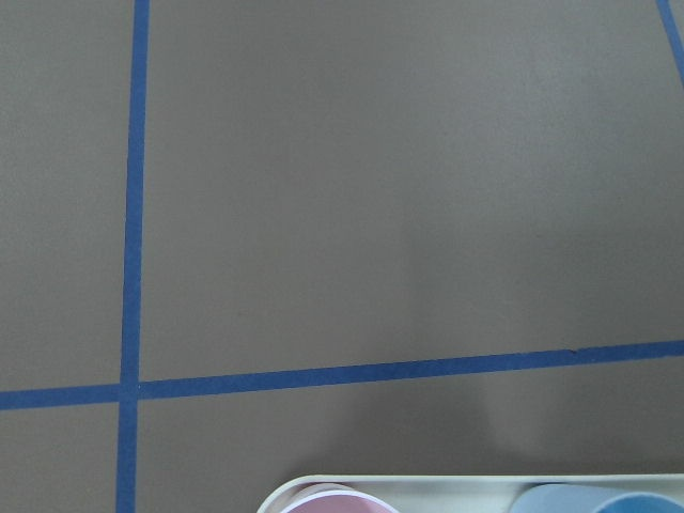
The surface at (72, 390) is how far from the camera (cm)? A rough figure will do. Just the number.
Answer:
28
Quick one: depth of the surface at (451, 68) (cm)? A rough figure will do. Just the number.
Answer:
36
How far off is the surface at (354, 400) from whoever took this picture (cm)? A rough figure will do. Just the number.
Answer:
29
